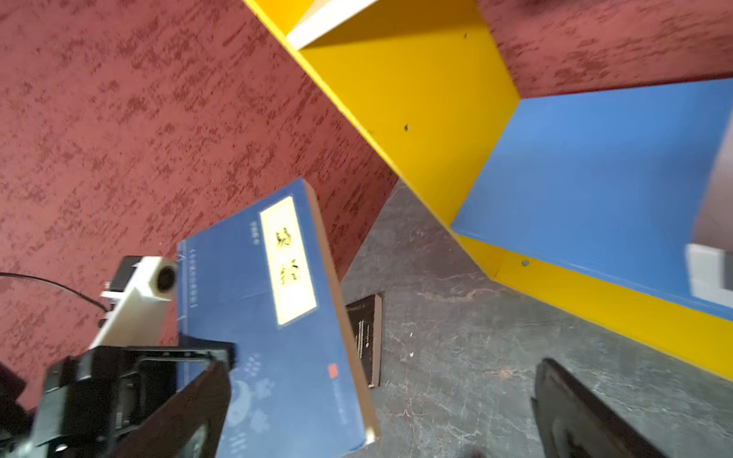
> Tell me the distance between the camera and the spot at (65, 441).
Measured from the camera, the spot at (65, 441) is 20.3 centimetres away.
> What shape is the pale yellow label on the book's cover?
A rectangle
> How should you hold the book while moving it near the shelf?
Grip it firmly by its closed cover and keep it clear of the shelf's edges.
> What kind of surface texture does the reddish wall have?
Rough and mottled
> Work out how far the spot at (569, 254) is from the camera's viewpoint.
The camera is separated from the spot at (569, 254) by 27.3 centimetres.
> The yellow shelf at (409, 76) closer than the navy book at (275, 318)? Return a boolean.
False
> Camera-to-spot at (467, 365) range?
The distance from the camera to the spot at (467, 365) is 43.5 centimetres.
